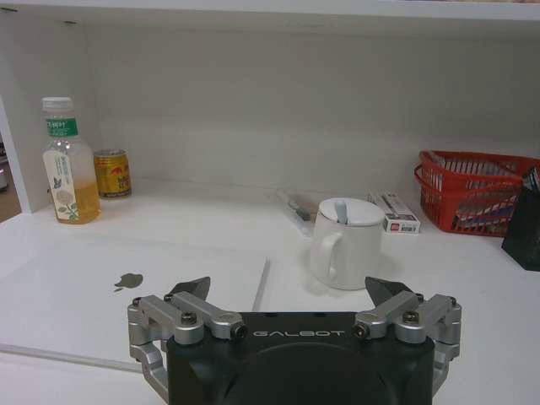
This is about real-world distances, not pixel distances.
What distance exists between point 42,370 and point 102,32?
65.8 cm

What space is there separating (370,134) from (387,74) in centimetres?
12.1

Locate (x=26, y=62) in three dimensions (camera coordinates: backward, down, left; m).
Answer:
(-0.555, -0.245, 0.414)

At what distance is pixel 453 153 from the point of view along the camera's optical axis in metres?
0.69

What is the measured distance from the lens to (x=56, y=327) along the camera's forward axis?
1.087ft

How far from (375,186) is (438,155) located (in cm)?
14.3

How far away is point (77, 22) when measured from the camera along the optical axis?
63.1 cm

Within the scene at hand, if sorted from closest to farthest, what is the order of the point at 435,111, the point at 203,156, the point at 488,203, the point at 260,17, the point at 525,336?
1. the point at 525,336
2. the point at 260,17
3. the point at 488,203
4. the point at 435,111
5. the point at 203,156

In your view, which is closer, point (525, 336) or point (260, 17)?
point (525, 336)

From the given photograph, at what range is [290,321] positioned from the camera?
0.15 meters

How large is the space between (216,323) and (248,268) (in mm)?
310

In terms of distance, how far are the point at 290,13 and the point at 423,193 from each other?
43.3 centimetres

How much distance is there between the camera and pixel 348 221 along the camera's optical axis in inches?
15.60

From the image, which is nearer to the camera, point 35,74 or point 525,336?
point 525,336

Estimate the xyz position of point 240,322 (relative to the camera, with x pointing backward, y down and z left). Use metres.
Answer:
(-0.135, 0.047, 0.013)

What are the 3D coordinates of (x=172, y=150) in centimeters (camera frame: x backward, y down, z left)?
(-76.9, -13.2, 23.1)

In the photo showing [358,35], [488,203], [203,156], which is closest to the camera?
[488,203]

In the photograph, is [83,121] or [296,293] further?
[83,121]

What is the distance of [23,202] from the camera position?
58.5cm

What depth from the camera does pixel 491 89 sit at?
0.65 meters

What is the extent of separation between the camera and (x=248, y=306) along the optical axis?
372mm

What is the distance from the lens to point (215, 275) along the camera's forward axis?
0.42 m

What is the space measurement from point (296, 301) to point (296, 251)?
123mm
